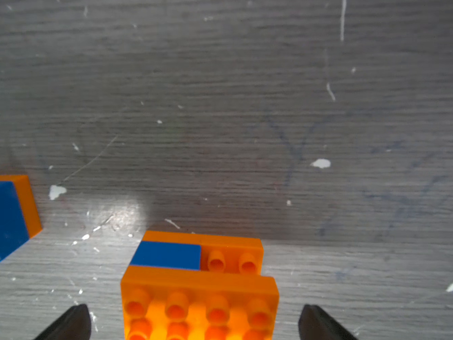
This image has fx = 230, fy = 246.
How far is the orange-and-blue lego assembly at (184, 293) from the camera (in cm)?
8.6
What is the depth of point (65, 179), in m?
0.12
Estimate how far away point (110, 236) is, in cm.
12.8
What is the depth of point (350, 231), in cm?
11.4
